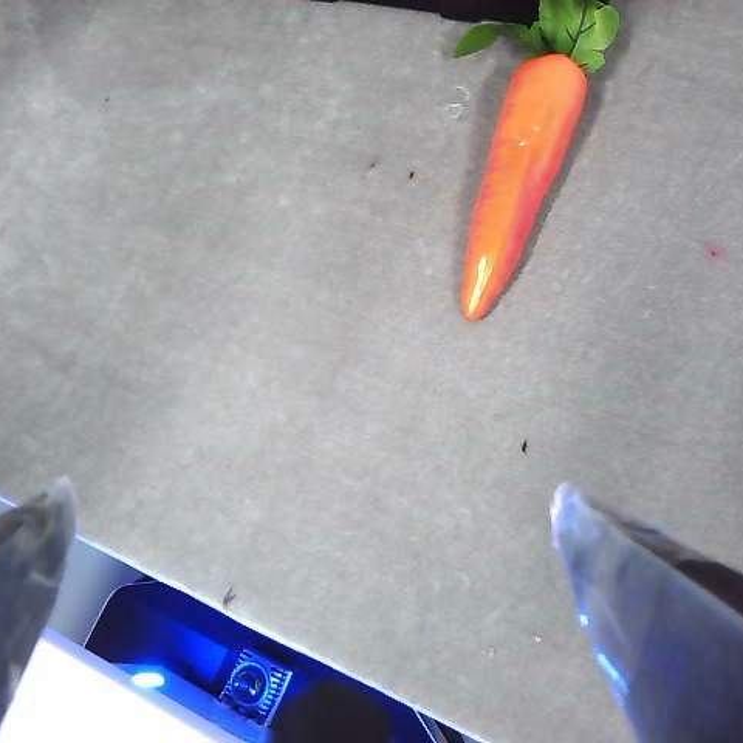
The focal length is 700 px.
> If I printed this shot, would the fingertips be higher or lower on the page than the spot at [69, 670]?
higher
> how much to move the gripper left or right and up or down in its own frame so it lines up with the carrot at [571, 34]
right: 13.1 centimeters / up: 10.3 centimeters
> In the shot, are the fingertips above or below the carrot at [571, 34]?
below
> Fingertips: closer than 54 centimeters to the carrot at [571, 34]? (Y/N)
Y
